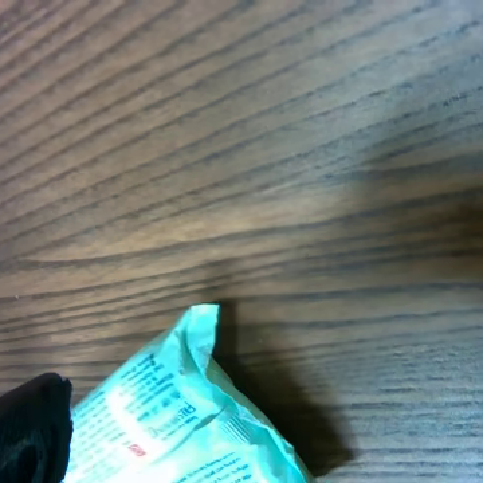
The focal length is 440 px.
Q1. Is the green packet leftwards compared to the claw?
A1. Yes

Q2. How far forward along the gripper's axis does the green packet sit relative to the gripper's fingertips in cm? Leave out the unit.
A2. 2.3

